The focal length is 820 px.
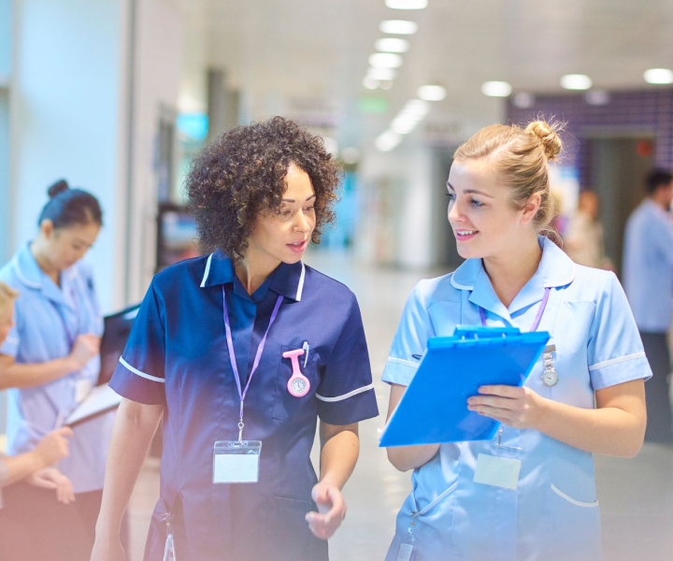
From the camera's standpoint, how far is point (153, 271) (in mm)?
6176

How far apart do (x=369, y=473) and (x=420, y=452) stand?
2351 mm

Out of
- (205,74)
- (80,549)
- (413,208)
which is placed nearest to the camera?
(80,549)

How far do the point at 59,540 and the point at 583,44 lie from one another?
8436mm

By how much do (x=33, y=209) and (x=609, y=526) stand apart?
3.84m

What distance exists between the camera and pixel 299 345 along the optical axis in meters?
1.74

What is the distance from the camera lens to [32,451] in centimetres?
269

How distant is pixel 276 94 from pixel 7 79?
9607mm

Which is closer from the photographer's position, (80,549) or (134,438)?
(134,438)

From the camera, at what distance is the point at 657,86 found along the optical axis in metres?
12.6

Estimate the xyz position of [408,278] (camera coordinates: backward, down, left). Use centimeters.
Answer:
(-1989, -6, -177)

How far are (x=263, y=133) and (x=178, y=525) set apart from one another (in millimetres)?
884

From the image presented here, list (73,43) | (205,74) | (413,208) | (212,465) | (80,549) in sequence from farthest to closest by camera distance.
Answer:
1. (413,208)
2. (205,74)
3. (73,43)
4. (80,549)
5. (212,465)

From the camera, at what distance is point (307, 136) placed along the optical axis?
1.85 m

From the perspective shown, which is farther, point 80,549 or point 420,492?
point 80,549

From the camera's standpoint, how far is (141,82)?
5.79 metres

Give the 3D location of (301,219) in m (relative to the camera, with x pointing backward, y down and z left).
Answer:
(-1.76, -0.13, 0.08)

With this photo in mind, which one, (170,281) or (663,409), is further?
(663,409)

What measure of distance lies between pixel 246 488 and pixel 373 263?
81.5 ft

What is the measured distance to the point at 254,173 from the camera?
1749 mm

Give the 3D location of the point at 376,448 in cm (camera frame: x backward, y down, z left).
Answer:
(-411, 85, -20)

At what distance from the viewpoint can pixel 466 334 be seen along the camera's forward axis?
1.52 metres

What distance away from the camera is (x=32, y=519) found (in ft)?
9.06
